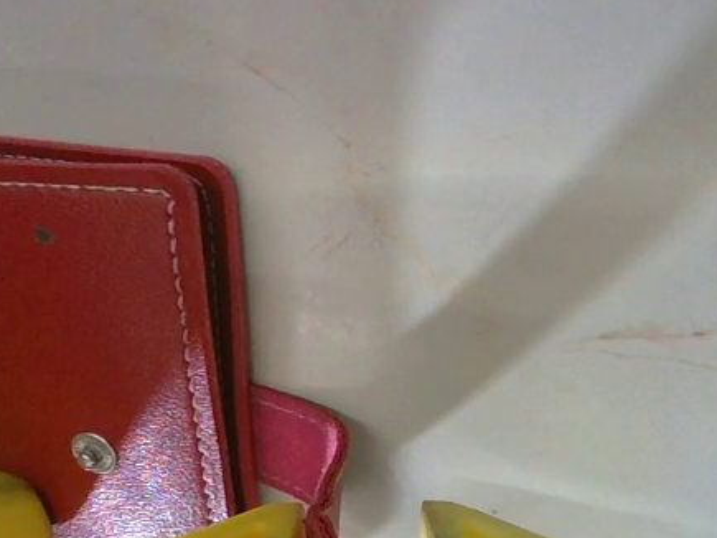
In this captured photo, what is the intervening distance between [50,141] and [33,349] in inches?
1.42

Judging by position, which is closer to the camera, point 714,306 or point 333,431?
point 714,306

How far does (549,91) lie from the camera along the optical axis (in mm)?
82

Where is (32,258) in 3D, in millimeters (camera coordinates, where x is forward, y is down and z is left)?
(101, -2, 51)

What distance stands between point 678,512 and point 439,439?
0.122 ft

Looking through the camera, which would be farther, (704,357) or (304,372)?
(304,372)

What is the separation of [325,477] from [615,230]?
5.9 centimetres

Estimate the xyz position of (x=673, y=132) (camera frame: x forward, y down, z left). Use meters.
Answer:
(0.078, -0.016, -0.038)

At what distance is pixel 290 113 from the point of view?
0.312ft

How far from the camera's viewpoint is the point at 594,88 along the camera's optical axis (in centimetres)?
8.0

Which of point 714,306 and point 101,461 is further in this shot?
point 101,461

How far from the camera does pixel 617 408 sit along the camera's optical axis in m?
0.09

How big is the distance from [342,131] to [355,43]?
12 mm

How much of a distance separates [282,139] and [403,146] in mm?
19

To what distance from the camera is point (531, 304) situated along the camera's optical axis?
0.09 meters

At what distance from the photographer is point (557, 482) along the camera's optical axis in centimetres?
10.0

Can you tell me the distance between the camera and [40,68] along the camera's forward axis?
4.26 inches

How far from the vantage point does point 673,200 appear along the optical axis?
81mm

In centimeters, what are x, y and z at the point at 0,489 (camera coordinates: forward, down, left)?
(12.3, 4.3, 7.0)

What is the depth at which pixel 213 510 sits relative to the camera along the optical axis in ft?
0.36

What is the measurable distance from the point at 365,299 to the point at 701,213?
0.157ft
